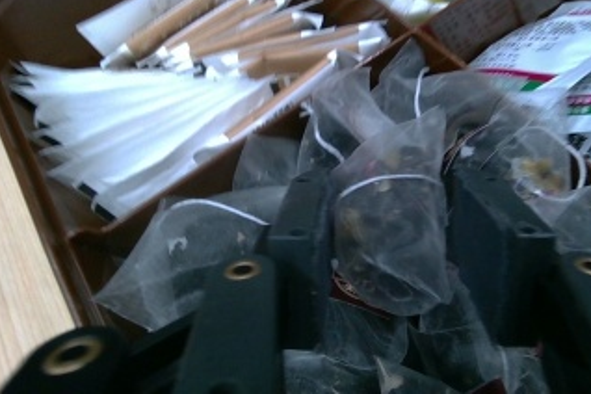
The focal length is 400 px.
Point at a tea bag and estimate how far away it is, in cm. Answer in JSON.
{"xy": [389, 203], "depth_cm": 9.2}
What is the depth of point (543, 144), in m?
0.112
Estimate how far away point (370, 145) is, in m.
0.097
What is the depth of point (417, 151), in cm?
9.5
